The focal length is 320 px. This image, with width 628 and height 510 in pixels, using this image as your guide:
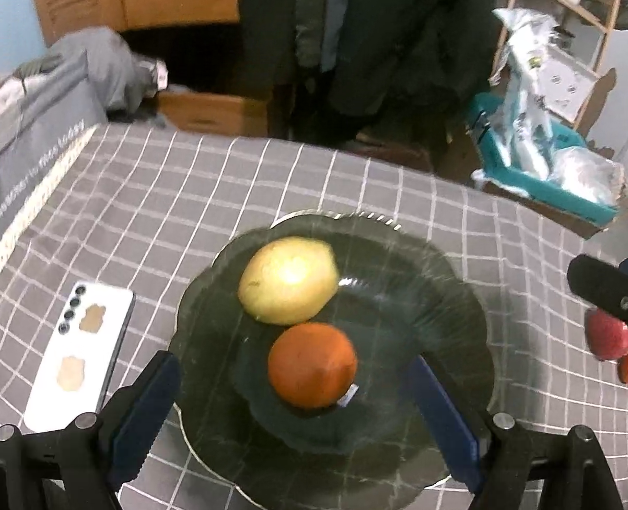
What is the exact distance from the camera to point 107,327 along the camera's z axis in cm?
23.8

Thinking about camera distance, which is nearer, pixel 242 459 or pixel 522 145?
pixel 242 459

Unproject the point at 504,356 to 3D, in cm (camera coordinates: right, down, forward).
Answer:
(16.9, 8.7, 23.6)

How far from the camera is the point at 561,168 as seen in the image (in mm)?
479

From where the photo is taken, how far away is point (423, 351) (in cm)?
25.7

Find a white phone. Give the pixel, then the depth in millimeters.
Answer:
[81,357], 213 millimeters

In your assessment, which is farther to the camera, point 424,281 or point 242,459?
point 424,281

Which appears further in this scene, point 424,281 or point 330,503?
point 424,281

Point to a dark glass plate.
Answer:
(399, 310)

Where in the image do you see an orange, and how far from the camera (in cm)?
[312,365], 20.3 cm

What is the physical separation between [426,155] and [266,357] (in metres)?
0.68

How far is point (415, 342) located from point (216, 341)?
0.17 m

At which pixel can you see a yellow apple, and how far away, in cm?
(288,279), 22.9 cm

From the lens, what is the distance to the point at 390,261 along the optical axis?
0.28 m

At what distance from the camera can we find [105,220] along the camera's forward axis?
307 mm

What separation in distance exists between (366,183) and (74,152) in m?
0.40

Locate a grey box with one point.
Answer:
(18, 164)

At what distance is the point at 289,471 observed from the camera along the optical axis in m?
0.20

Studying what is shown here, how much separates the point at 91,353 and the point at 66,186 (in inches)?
9.39

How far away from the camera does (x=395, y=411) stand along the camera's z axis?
22.9cm

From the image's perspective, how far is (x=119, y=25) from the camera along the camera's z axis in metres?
0.54

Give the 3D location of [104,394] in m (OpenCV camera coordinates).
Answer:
(-0.172, 0.115, 0.204)
